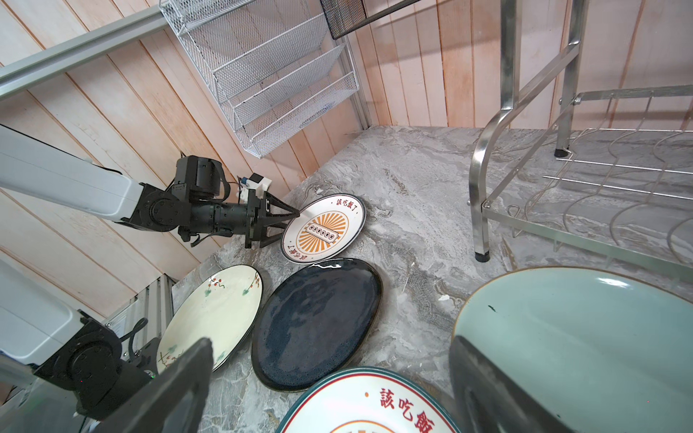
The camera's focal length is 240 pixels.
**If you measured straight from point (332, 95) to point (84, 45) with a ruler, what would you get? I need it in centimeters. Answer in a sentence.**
Measured point to point, point (332, 95) and point (84, 45) are 49.7 centimeters apart.

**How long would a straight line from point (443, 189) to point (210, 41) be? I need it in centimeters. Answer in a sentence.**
The distance separating point (443, 189) and point (210, 41) is roughly 56.7 centimeters.

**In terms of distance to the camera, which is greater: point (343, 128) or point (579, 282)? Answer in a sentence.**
Of the two, point (343, 128) and point (579, 282), the farther is point (343, 128).

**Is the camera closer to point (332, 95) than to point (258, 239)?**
no

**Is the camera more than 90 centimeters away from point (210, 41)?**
no

